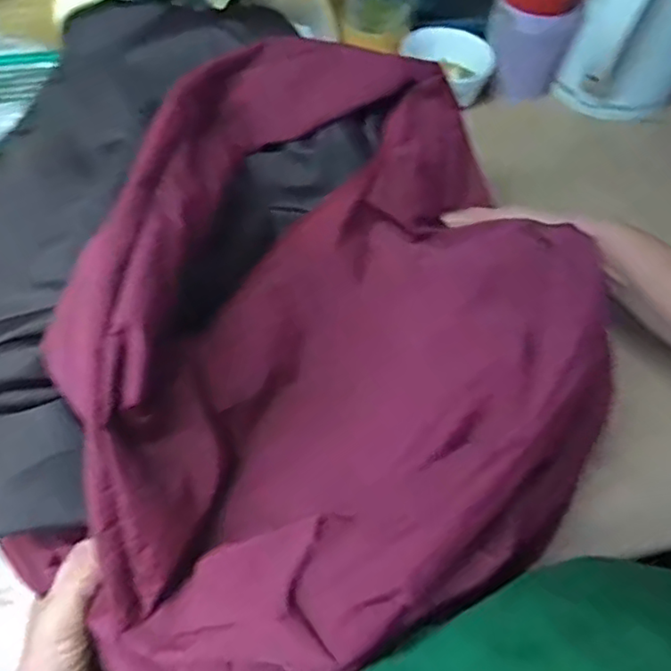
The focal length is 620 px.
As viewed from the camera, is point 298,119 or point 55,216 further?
point 298,119

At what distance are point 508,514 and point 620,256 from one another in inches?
9.63

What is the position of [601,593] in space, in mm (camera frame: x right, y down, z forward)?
(113, 109, 292)

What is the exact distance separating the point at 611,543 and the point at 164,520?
0.358 meters

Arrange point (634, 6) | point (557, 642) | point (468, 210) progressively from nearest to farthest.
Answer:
1. point (557, 642)
2. point (468, 210)
3. point (634, 6)

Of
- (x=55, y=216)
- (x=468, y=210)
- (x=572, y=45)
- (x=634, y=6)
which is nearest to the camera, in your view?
(x=55, y=216)

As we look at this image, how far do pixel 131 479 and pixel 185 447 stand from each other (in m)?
0.042

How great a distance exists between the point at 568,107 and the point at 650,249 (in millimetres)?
354

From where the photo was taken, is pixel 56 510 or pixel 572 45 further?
pixel 572 45

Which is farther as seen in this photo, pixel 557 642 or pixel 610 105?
pixel 610 105

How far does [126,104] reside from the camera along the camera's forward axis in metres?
0.375

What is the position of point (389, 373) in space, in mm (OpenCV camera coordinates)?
(32, 22, 399)

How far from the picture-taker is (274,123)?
1.319 ft

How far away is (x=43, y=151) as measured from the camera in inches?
14.69

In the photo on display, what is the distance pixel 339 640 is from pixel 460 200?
1.101 ft

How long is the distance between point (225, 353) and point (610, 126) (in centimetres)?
61.4

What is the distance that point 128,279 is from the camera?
0.277m

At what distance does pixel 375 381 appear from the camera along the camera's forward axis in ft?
1.309

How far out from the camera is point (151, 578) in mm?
303

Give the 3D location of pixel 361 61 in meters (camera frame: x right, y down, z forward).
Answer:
(0.017, -0.189, 0.408)

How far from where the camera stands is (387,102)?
0.422 meters

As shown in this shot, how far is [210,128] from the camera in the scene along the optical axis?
0.371m

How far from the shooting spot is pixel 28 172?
367 mm
